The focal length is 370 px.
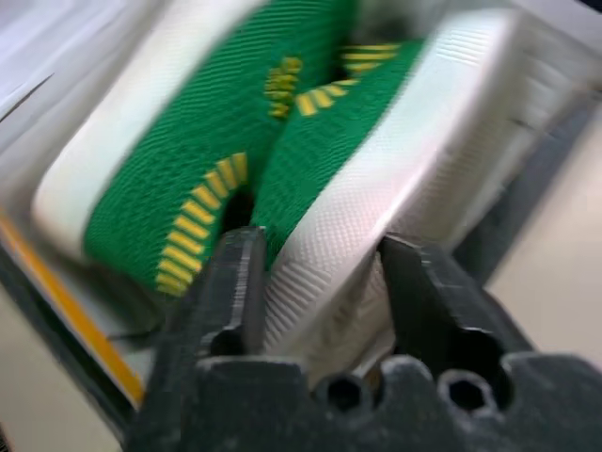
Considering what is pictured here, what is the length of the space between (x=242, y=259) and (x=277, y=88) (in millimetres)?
72

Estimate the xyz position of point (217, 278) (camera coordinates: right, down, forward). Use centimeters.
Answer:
(-1.5, 1.0, 7.1)

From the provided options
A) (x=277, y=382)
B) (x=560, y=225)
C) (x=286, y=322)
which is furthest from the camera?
(x=560, y=225)

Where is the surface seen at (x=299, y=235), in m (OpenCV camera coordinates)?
(0.001, 0.003, 0.100)

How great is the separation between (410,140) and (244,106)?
0.179 ft

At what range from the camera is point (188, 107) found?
0.375 ft

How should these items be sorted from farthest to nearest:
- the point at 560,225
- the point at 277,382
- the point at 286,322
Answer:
the point at 560,225 > the point at 286,322 > the point at 277,382

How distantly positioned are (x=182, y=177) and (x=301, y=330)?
58 mm

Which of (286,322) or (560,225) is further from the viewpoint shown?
(560,225)

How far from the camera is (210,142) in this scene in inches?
4.58

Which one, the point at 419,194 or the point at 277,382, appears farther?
the point at 419,194

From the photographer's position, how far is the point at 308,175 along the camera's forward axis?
11.1 centimetres

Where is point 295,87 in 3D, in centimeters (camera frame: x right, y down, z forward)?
(0.0, -4.8, 13.0)

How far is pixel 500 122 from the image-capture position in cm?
11.9

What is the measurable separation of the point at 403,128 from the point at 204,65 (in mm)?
64

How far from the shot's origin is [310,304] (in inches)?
3.72

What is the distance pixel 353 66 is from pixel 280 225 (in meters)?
0.068

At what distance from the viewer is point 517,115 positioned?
12.6 cm

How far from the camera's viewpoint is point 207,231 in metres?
0.116

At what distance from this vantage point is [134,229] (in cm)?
11.2

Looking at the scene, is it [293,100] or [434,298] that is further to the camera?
[293,100]

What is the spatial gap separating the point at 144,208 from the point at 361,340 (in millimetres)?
76

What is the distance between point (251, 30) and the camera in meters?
0.118
